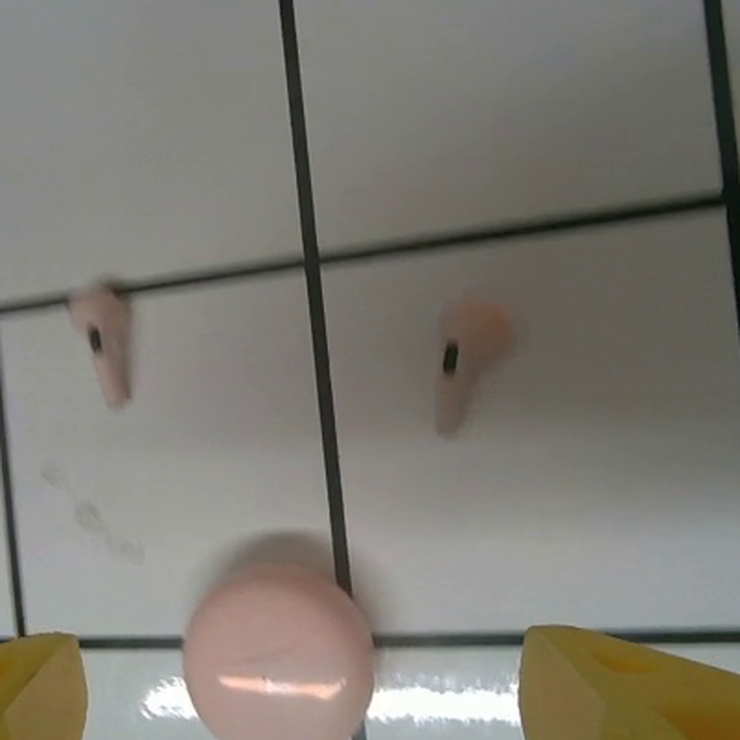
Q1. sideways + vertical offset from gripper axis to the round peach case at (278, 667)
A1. Left: 0.4 centimeters, down: 6.7 centimeters.

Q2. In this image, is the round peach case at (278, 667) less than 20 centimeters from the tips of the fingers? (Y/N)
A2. Y.

